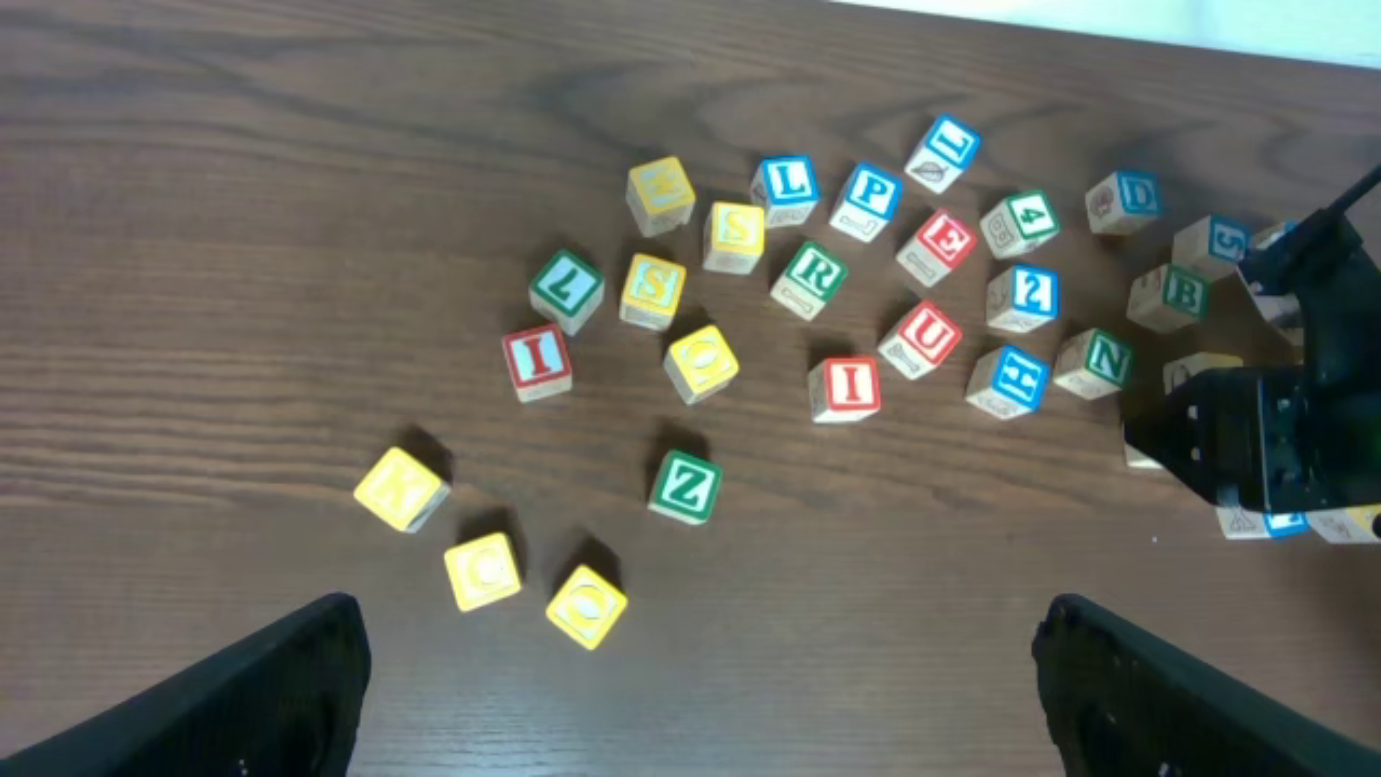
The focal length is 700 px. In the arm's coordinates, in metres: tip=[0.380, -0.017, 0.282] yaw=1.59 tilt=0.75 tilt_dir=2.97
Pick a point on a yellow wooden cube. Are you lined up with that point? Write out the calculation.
Yellow wooden cube: at (482, 568)
Where the gripper would land if lowered straight down: (598, 600)
Offset right in the picture ≈ -0.056 m
Offset up in the picture ≈ 0.014 m
Picture right, in the arm's axes = (cos(yaw), sin(yaw)) = (cos(1.59), sin(1.59)) = (-0.019, 1.000)
Picture up, in the arm's axes = (-sin(yaw), cos(yaw)) = (-1.000, -0.019)
Move = offset right × picture right + offset up × picture up = -0.056 × (-0.019, 1.000) + 0.014 × (-1.000, -0.019) = (-0.013, -0.056) m
New position = tip + move = (0.380, -0.017) + (-0.013, -0.056) = (0.367, -0.073) m
Distance to move = √((-0.013)² + (-0.056)²) = 0.057 m
Lined up (within 0.02 m)? 0.057 ≥ 0.02, so no
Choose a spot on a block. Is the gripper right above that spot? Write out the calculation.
Block: at (588, 605)
Where the gripper would land if lowered straight down: (598, 600)
Offset right in the picture ≈ -0.005 m
Offset up in the picture ≈ -0.002 m
Picture right, in the arm's axes = (cos(yaw), sin(yaw)) = (cos(1.59), sin(1.59)) = (-0.019, 1.000)
Picture up, in the arm's axes = (-sin(yaw), cos(yaw)) = (-1.000, -0.019)
Move = offset right × picture right + offset up × picture up = -0.005 × (-0.019, 1.000) + (-0.002) × (-1.000, -0.019) = (0.002, -0.005) m
New position = tip + move = (0.380, -0.017) + (0.002, -0.005) = (0.382, -0.022) m
Distance to move = √(0.002² + (-0.005)²) = 0.005 m
Lined up (within 0.02 m)? 0.005 < 0.02, so yes
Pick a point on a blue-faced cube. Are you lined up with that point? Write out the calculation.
Blue-faced cube: at (784, 191)
Where the gripper would land if lowered straight down: (598, 600)
Offset right in the picture ≈ 0.096 m
Offset up in the picture ≈ 0.230 m
Picture right, in the arm's axes = (cos(yaw), sin(yaw)) = (cos(1.59), sin(1.59)) = (-0.019, 1.000)
Picture up, in the arm's axes = (-sin(yaw), cos(yaw)) = (-1.000, -0.019)
Move = offset right × picture right + offset up × picture up = 0.096 × (-0.019, 1.000) + 0.230 × (-1.000, -0.019) = (-0.232, 0.092) m
New position = tip + move = (0.380, -0.017) + (-0.232, 0.092) = (0.148, 0.075) m
Distance to move = √((-0.232)² + 0.092²) = 0.250 m
Lined up (within 0.02 m)? 0.250 ≥ 0.02, so no
